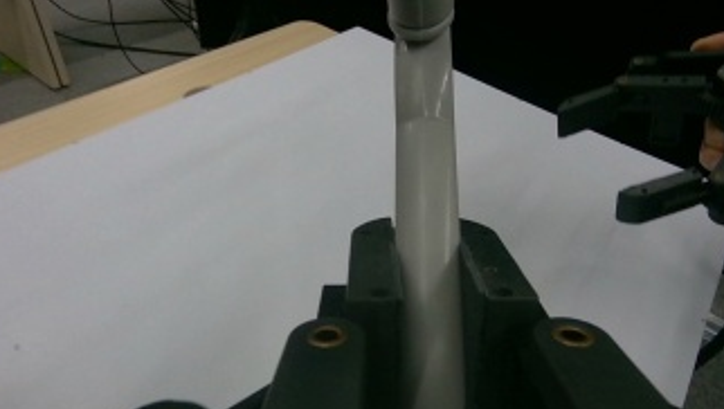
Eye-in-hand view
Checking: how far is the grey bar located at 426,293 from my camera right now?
4 inches

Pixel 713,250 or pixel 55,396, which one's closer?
Pixel 55,396

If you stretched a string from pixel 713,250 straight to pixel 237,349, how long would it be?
16 inches

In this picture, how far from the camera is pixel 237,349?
12 inches

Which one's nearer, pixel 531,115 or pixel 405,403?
Pixel 405,403

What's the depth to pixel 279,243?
15 inches

